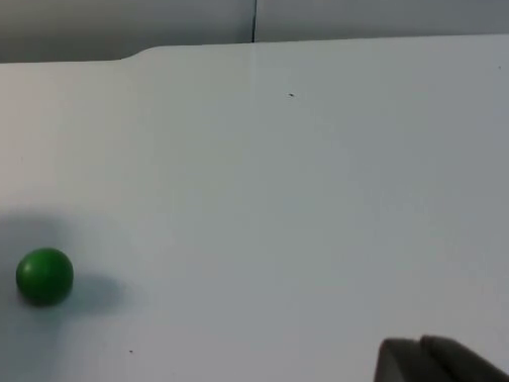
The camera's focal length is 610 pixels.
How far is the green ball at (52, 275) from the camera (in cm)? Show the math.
Actual size ≈ 4.3 cm
Opposite edges: (16, 279), (73, 273)
Size in the image = √((73 − 16)² + (279 − 273)²) = 57 px
Distance = focal length × actual size / size in the image = 610 × 4.3 / 57 = 46.0 cm
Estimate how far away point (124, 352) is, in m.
0.450
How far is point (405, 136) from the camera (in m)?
0.622
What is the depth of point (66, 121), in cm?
65.9
